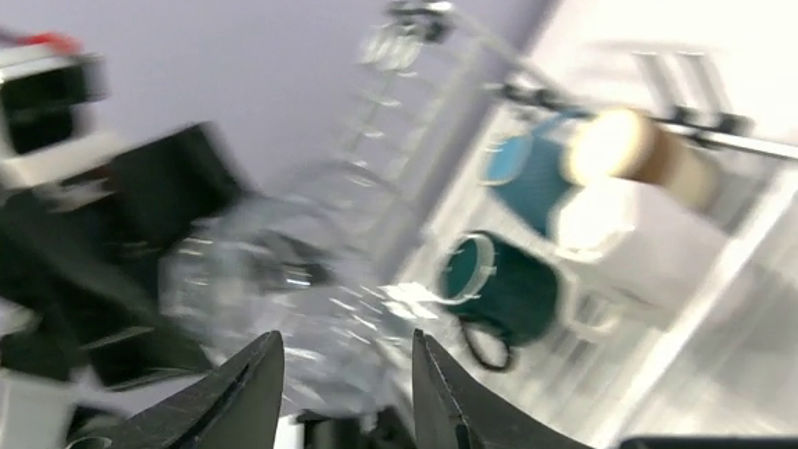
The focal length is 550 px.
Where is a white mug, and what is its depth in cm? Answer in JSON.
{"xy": [629, 242], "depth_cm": 31.9}
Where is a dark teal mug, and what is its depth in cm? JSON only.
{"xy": [500, 291], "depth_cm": 45.6}
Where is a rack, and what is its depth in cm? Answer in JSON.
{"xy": [684, 377], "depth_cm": 41.6}
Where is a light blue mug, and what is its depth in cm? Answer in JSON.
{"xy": [525, 180], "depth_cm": 44.2}
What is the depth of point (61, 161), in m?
0.269
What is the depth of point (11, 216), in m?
0.233
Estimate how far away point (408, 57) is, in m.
0.469
